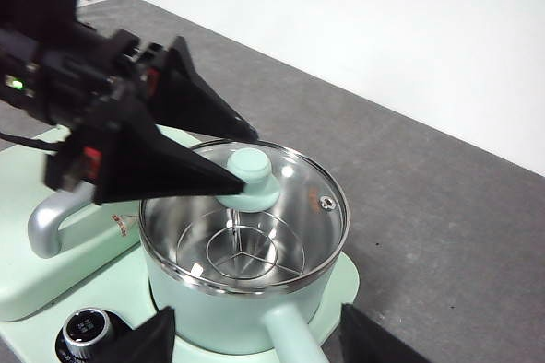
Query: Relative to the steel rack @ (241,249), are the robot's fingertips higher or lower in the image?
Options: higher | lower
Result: lower
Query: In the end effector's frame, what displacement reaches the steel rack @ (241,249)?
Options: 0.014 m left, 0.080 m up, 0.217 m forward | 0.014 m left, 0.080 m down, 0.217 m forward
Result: 0.014 m left, 0.080 m down, 0.217 m forward
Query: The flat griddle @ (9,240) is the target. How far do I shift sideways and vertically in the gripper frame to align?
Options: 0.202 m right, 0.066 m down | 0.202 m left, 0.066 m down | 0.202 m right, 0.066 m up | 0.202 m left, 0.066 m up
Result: 0.202 m left, 0.066 m down
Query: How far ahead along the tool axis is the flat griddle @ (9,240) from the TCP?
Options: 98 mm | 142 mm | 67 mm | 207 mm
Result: 207 mm
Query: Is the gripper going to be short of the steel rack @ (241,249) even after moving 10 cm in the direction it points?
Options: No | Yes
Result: Yes
